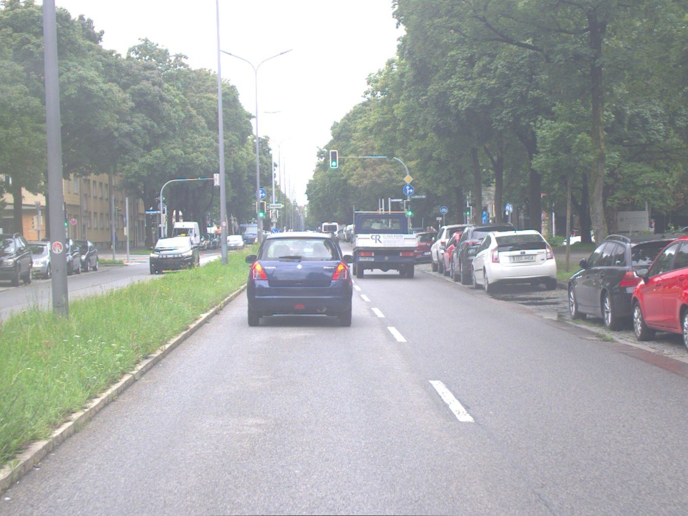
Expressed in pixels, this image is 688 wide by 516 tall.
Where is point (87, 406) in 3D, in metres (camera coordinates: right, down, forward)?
(-2.00, 1.15, 11.51)

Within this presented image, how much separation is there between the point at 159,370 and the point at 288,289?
7.14 meters

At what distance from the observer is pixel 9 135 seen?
49112mm

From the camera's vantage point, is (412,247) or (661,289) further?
(412,247)

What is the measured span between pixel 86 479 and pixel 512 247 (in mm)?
27567

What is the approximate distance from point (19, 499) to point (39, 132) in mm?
49417

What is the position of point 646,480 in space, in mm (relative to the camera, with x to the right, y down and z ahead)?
(1889, 1375, 9229)

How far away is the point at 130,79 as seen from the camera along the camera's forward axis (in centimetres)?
7423

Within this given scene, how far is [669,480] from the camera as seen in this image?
367 inches

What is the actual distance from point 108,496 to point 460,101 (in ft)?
125

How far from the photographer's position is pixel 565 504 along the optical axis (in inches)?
328

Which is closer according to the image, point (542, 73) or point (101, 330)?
point (101, 330)

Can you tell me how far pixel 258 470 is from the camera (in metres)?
9.44

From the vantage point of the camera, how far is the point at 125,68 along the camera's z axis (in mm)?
71188

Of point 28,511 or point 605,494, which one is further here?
point 605,494

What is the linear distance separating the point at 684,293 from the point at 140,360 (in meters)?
7.43

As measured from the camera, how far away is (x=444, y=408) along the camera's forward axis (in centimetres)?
1262

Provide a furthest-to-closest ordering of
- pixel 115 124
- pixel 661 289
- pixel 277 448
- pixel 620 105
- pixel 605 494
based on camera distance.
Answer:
pixel 115 124 → pixel 620 105 → pixel 661 289 → pixel 277 448 → pixel 605 494

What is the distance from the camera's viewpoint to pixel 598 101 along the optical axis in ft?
146

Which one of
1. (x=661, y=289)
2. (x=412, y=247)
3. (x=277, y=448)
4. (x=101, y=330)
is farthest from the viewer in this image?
(x=412, y=247)

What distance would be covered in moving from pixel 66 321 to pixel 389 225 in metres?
35.0

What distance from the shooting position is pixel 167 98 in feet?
233

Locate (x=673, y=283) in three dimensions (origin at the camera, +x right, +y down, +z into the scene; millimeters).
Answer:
(4254, 321, 19115)
